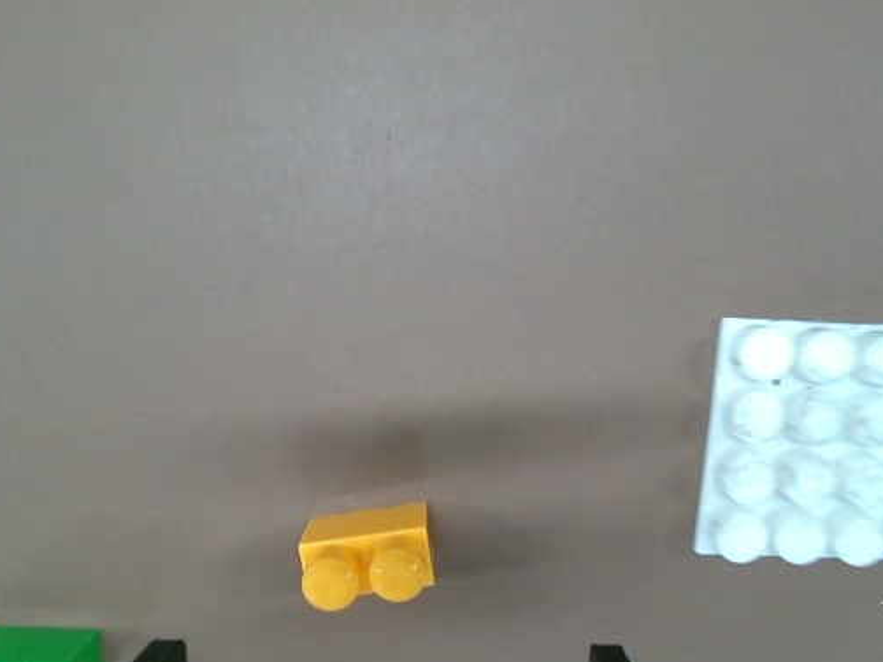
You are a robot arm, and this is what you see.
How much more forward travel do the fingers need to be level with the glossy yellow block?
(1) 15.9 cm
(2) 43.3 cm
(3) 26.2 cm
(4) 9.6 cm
1
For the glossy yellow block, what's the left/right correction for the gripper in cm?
Left: 1.7 cm.
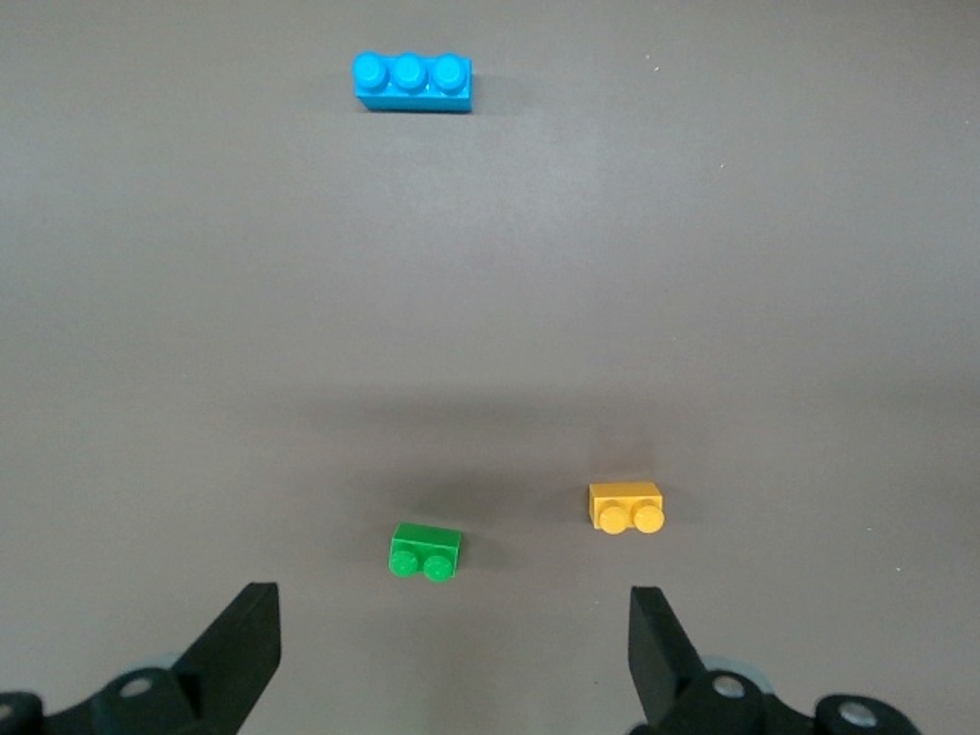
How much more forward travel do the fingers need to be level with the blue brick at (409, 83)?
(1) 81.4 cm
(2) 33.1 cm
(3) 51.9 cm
2
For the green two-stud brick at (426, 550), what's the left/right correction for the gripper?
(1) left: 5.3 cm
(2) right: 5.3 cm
1
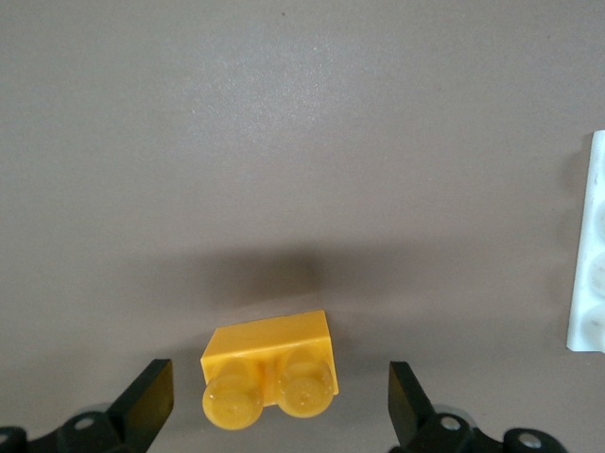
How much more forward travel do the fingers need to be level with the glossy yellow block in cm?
0.7 cm.
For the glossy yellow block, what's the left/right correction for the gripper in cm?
Left: 0.4 cm.
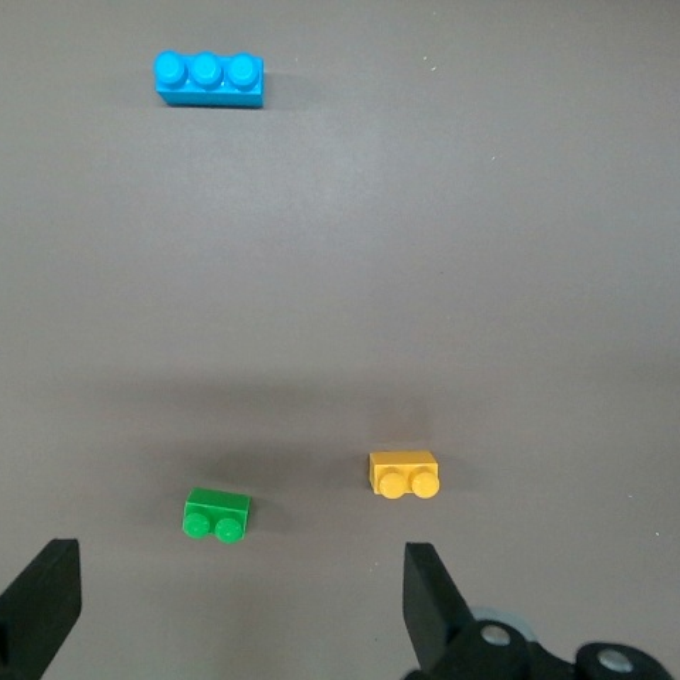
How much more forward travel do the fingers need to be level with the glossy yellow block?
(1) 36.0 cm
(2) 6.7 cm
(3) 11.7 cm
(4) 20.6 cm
1
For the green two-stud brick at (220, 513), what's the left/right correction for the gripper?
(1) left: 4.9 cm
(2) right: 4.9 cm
1
